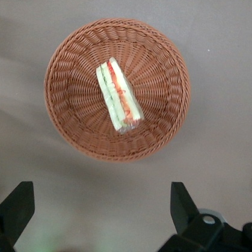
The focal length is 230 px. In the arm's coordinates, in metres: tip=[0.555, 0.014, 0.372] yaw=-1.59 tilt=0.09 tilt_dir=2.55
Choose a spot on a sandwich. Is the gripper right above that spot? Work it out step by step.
Sandwich: at (119, 97)
Where the gripper would land: (121, 105)
Error right in the picture ≈ -0.003 m
Error up in the picture ≈ 0.012 m
Picture right, in the arm's axes = (cos(yaw), sin(yaw)) = (cos(-1.59), sin(-1.59)) = (-0.019, -1.000)
Picture up, in the arm's axes = (-sin(yaw), cos(yaw)) = (1.000, -0.019)
Move = error right * picture right + error up * picture up = -0.003 * (-0.019, -1.000) + 0.012 * (1.000, -0.019) = (0.012, 0.003) m
New position = tip + move = (0.555, 0.014) + (0.012, 0.003) = (0.567, 0.017) m
Distance to move = sqrt(0.012^2 + 0.003^2) = 0.012 m
Lined up (within 0.02 m)? 0.012 < 0.02, so yes
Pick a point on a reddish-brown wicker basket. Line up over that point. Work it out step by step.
Reddish-brown wicker basket: at (66, 84)
Where the gripper would land: (121, 105)
Error right in the picture ≈ -0.123 m
Error up in the picture ≈ 0.028 m
Picture right, in the arm's axes = (cos(yaw), sin(yaw)) = (cos(-1.59), sin(-1.59)) = (-0.019, -1.000)
Picture up, in the arm's axes = (-sin(yaw), cos(yaw)) = (1.000, -0.019)
Move = error right * picture right + error up * picture up = -0.123 * (-0.019, -1.000) + 0.028 * (1.000, -0.019) = (0.030, 0.122) m
New position = tip + move = (0.555, 0.014) + (0.030, 0.122) = (0.585, 0.136) m
Distance to move = sqrt(0.030^2 + 0.122^2) = 0.126 m
Lined up before the move (within 0.02 m)? 0.126 >= 0.02, so no
